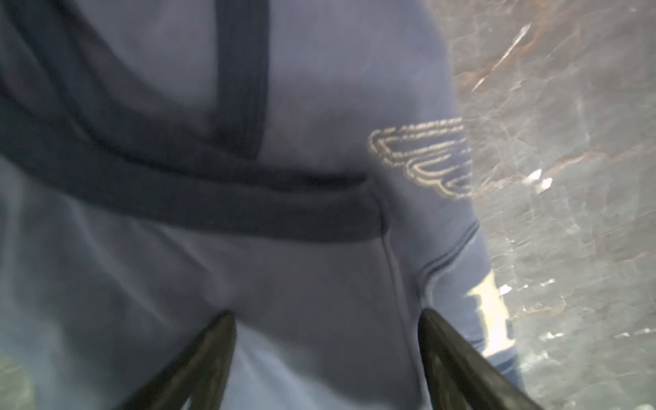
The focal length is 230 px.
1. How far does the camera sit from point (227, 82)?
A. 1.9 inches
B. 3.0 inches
B
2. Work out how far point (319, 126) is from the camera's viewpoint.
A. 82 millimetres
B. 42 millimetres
A
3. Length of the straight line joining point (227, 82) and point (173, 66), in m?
0.017 metres
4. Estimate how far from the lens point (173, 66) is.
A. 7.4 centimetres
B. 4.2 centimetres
A
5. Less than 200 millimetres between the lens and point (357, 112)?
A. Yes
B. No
A
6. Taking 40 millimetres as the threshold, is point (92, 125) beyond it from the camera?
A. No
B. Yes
B
